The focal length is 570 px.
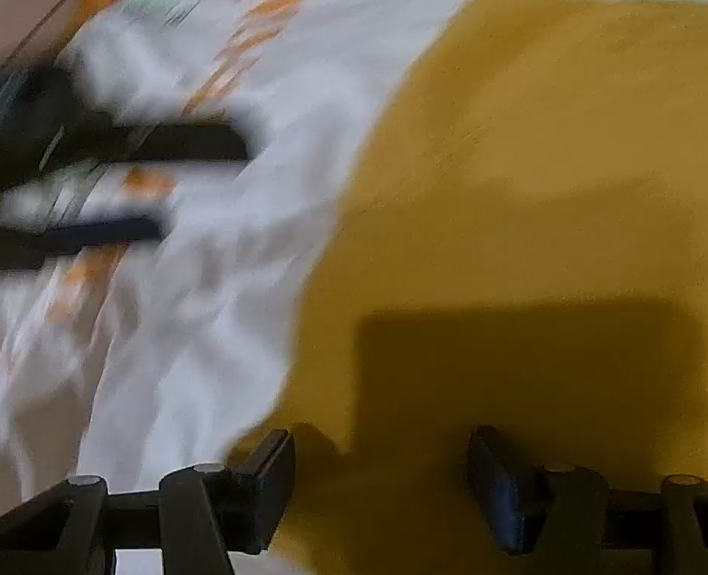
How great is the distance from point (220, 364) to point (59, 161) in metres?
0.128

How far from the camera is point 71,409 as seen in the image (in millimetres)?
279

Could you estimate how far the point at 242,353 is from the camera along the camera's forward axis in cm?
22.8

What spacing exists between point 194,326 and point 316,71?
17.1 centimetres

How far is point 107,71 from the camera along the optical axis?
22.01 inches

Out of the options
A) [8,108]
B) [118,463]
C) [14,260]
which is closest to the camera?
[8,108]

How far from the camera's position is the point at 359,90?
0.294 metres

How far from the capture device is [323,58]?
0.334 meters

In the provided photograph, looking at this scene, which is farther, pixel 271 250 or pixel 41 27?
pixel 41 27

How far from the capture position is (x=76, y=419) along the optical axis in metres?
0.276

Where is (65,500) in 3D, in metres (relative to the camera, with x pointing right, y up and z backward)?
(-0.047, -0.034, -0.081)

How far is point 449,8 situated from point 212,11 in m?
0.330

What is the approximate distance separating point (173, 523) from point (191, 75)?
0.500 meters

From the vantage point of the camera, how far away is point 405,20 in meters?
0.317

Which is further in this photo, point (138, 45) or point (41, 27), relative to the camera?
point (41, 27)

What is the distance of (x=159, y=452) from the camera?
22.4 centimetres

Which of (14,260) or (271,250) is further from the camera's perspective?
(271,250)

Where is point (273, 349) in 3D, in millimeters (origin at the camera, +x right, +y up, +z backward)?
(-31, -24, -219)

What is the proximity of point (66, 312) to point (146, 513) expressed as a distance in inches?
10.51

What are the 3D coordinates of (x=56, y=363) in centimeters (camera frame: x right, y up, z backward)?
(-16.9, -4.1, -29.4)

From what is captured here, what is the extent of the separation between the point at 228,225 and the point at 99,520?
0.219 m

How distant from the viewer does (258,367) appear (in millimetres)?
218

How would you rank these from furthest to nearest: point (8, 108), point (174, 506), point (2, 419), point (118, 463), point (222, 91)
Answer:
point (222, 91), point (2, 419), point (118, 463), point (8, 108), point (174, 506)
